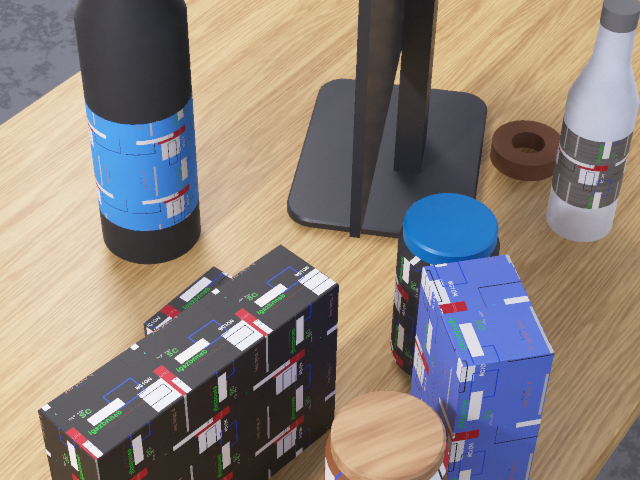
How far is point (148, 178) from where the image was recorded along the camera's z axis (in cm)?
109.1

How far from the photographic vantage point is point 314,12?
145.0 centimetres

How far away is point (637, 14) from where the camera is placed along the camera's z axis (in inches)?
41.13

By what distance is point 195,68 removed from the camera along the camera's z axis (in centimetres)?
137.1

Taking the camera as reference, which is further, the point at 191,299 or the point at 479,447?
the point at 191,299

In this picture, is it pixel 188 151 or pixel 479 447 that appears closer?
pixel 479 447

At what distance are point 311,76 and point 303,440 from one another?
1.586 feet

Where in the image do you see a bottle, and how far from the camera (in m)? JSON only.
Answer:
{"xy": [597, 131], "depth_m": 1.102}

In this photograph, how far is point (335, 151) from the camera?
126.0 cm

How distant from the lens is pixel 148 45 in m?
1.00

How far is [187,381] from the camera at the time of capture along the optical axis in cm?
85.4

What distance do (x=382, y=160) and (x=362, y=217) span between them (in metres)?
0.27

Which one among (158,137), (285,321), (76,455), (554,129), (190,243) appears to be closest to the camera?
(76,455)

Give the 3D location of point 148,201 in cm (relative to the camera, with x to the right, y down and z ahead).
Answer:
(-14.4, -3.2, 110.8)

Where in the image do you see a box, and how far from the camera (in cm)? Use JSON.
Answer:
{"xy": [209, 386], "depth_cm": 86.2}

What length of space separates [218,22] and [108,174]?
1.267 ft

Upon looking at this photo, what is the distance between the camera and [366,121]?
91.9cm

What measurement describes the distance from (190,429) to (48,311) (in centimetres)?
29.0

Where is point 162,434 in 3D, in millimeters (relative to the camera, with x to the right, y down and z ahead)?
(-101, 125, 849)
